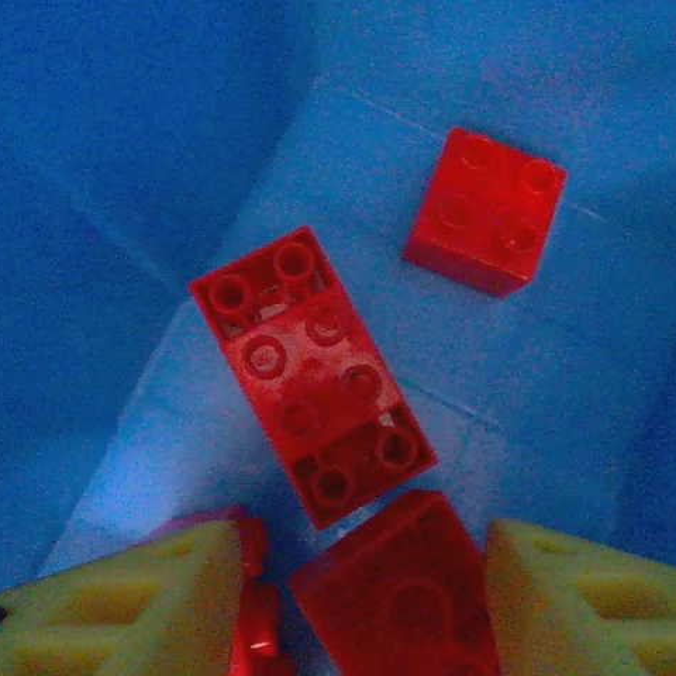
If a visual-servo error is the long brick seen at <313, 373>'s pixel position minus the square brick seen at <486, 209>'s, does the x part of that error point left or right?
left
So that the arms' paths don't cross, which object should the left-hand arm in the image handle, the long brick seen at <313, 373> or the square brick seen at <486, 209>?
the long brick
